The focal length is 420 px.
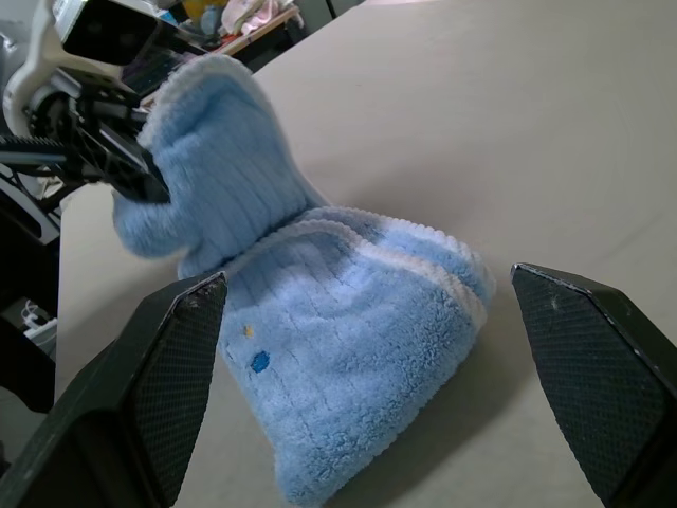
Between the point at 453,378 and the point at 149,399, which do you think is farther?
the point at 453,378

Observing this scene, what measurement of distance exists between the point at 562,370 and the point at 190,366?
71 mm

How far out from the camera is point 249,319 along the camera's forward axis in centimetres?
21.2

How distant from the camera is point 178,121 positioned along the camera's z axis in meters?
0.22

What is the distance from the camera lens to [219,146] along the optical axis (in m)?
0.23

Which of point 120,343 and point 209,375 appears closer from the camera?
point 120,343

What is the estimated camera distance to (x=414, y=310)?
162 mm

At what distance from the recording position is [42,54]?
0.22 meters

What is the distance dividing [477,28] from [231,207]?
362mm

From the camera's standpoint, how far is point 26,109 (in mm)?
227

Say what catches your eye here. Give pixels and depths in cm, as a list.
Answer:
- towel [349,338]: 17.0 cm

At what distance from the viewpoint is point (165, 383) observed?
6.5 centimetres

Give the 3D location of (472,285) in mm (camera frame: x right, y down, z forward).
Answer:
(56, 13, 169)

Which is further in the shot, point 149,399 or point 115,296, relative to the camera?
point 115,296

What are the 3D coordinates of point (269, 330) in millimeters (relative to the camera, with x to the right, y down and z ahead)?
(-31, 37, 200)

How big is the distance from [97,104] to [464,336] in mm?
217

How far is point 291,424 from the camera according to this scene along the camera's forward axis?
0.16m

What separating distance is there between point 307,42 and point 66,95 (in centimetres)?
53.9
